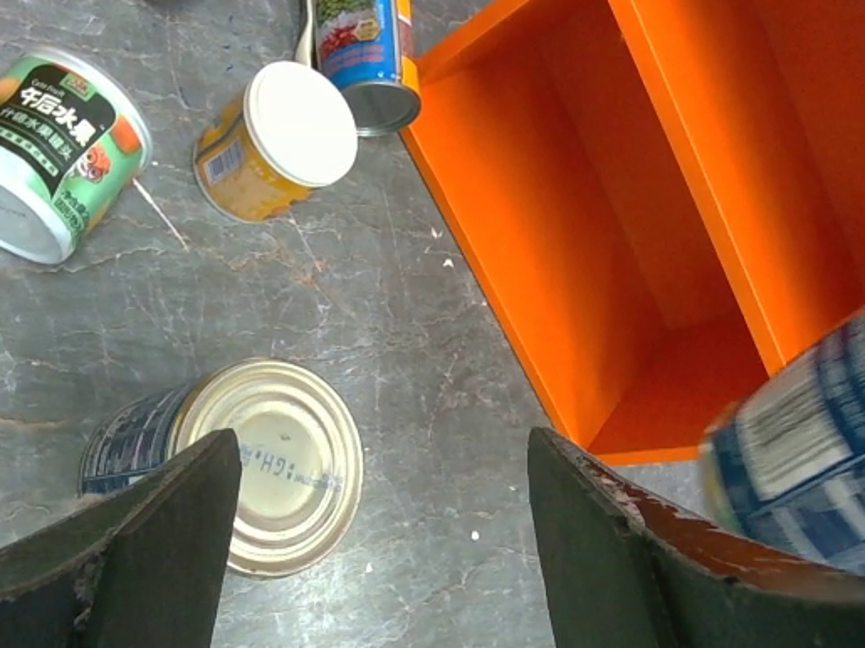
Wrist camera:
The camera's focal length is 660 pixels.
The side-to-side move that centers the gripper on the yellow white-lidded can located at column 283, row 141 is 5.1 centimetres left.
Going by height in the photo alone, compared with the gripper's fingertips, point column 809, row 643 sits lower.
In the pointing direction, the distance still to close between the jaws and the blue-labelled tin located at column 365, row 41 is 33.2 centimetres.
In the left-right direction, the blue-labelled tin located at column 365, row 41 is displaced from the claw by 1.1 centimetres left.
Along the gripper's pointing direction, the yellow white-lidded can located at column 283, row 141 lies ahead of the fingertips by 21.7 centimetres.
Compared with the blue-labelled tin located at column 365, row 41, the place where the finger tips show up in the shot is lower.
